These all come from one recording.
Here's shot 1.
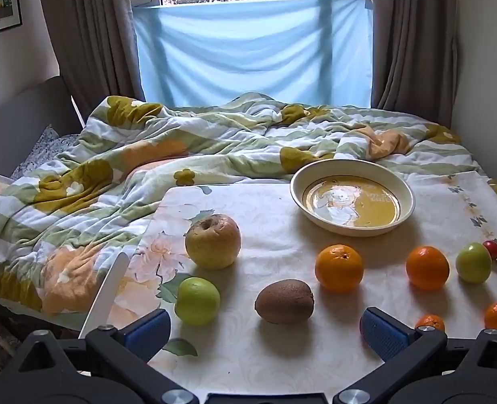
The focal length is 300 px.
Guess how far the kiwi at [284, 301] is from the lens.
~28.5 centimetres
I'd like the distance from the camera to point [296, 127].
~119.4 centimetres
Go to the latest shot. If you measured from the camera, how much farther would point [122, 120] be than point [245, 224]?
~65.6 centimetres
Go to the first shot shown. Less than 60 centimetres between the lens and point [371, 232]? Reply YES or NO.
YES
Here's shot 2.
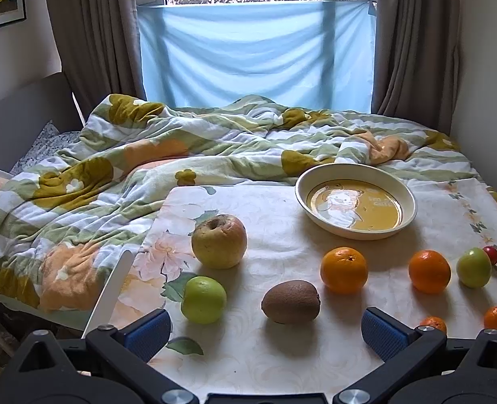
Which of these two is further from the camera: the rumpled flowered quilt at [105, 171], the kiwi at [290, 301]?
the rumpled flowered quilt
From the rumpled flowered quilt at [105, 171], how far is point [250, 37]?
~101.7 centimetres
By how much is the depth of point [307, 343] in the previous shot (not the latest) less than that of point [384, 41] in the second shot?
94.2 centimetres
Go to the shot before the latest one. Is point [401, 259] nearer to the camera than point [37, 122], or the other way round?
point [401, 259]
